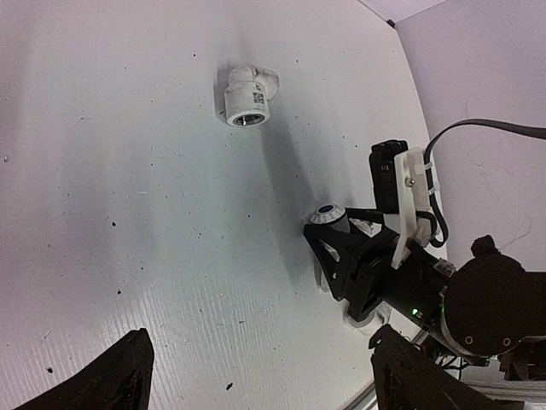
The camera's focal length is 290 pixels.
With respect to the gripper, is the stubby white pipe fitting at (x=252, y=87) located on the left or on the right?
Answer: left
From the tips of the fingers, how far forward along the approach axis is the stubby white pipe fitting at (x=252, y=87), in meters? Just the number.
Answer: 0.190
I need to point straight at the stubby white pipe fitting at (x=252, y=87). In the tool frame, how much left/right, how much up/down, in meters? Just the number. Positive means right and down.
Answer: (-0.012, -0.072)
